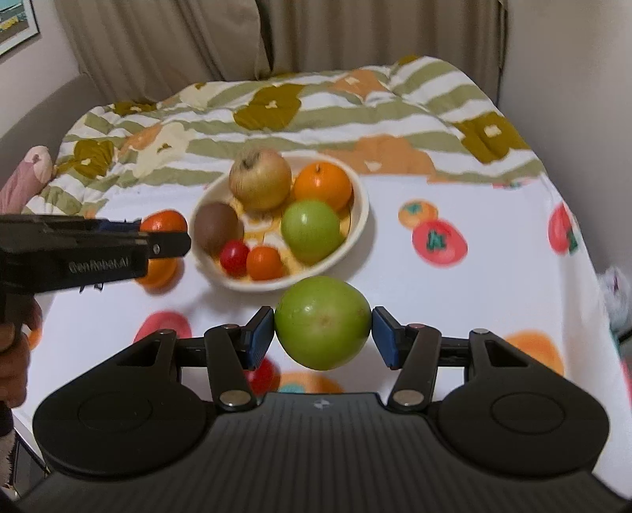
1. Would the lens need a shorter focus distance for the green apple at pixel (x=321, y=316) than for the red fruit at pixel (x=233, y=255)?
yes
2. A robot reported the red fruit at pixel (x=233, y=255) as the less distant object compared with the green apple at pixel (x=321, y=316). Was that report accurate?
no
